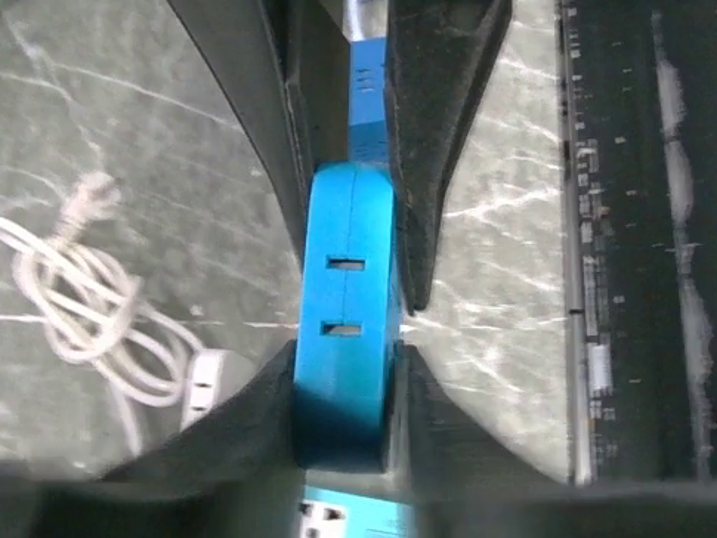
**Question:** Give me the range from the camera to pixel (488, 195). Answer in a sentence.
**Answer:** In this image, the depth of pixel (488, 195) is roughly 0.452 m.

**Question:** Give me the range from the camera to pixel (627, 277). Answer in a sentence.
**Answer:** In this image, the depth of pixel (627, 277) is roughly 0.419 m.

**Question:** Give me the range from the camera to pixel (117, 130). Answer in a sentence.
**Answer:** In this image, the depth of pixel (117, 130) is roughly 0.513 m.

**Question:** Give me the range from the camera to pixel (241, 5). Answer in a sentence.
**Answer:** In this image, the depth of pixel (241, 5) is roughly 0.105 m.

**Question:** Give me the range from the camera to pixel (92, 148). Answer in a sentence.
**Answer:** In this image, the depth of pixel (92, 148) is roughly 0.512 m.

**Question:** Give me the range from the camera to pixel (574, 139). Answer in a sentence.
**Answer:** In this image, the depth of pixel (574, 139) is roughly 0.456 m.

